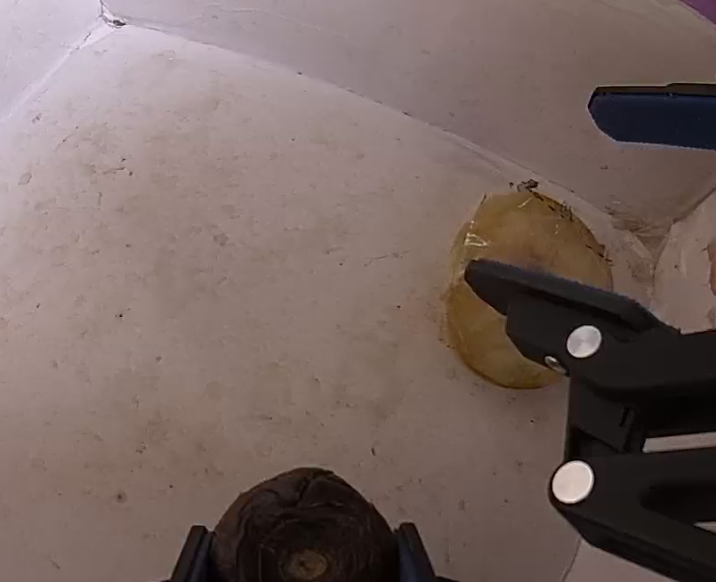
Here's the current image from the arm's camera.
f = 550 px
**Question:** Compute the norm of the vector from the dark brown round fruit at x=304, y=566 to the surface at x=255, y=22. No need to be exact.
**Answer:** 216 mm

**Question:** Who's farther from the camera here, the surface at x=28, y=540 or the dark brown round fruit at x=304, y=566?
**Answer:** It's the surface at x=28, y=540.

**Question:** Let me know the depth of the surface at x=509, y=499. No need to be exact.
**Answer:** Somewhere near 160 mm.

